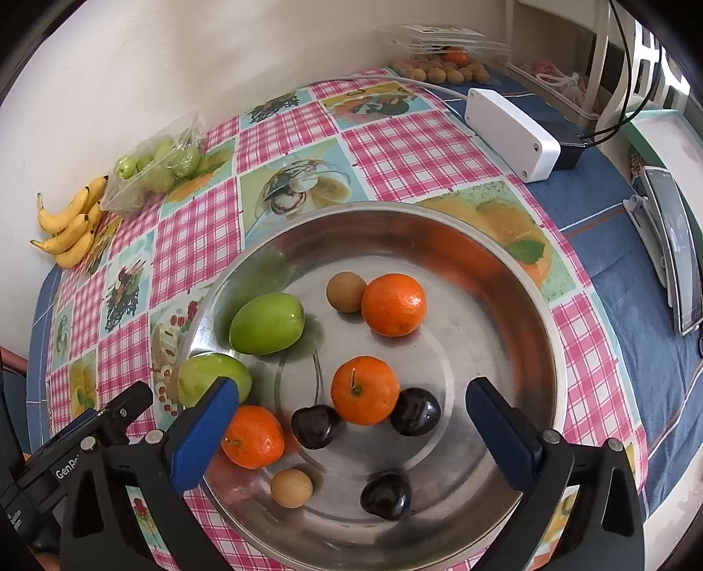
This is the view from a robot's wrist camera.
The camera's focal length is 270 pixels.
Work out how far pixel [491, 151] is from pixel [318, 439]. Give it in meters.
I'd say 0.286 meters.
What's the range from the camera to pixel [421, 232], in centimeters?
Somewhere near 16.4 centimeters.
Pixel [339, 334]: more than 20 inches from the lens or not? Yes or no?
No
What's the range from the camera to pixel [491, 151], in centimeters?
21.0 centimeters, roughly.
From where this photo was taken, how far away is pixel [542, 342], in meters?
Roughly 0.118 meters from the viewpoint.
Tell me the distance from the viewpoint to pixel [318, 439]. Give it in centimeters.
I'd estimate 13.3 centimeters.
